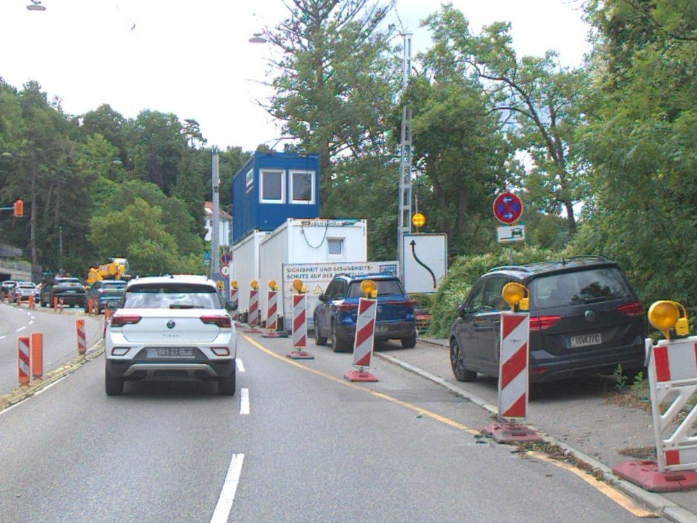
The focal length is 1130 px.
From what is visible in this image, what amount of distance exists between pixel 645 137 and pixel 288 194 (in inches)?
1046

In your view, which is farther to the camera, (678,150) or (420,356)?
(420,356)

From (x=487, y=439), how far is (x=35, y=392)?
6.85 metres

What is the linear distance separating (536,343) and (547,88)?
77.6 feet

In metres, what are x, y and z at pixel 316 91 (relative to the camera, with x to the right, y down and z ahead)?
(-1.24, -6.25, 43.37)

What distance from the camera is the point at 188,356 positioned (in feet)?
46.7

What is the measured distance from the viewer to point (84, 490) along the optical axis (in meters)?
8.34

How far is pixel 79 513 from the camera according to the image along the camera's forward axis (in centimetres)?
750

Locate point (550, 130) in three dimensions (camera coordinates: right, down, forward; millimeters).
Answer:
(6106, -3772, 34455)

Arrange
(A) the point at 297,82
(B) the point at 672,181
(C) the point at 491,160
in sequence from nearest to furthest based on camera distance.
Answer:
(B) the point at 672,181
(C) the point at 491,160
(A) the point at 297,82

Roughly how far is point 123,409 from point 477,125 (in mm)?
26160

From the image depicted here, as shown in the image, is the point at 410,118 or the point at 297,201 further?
the point at 297,201

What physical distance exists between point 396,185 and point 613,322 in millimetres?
24888

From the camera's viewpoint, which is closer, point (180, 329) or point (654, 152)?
point (180, 329)

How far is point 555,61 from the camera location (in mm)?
32560

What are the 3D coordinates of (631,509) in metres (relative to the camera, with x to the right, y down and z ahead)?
(1.94, 1.62, 7.79)

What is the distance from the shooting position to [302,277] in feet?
105

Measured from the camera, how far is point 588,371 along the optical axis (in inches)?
552

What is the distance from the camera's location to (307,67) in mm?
51941

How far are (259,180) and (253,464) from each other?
3247 cm

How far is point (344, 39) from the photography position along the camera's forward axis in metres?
43.3

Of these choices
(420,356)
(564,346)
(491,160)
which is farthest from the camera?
(491,160)

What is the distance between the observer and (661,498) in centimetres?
802
